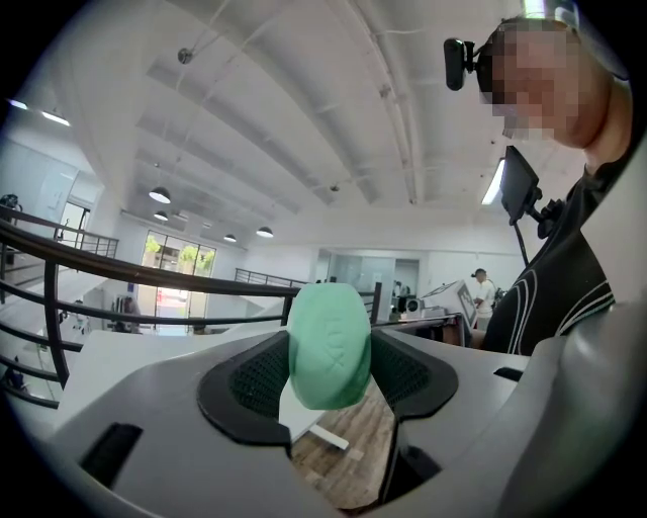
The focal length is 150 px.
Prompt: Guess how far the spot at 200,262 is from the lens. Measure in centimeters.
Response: It's about 662.1 cm away.

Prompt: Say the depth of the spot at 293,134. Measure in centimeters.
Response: The camera is 274.8 cm from the spot at 293,134.

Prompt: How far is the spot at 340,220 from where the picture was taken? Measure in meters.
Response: It's about 5.410 m away.

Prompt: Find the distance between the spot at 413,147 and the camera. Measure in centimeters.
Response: The depth is 213.5 cm.

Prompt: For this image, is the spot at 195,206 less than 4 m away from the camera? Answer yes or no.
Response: no

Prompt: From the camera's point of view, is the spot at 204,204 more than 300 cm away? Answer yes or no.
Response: yes

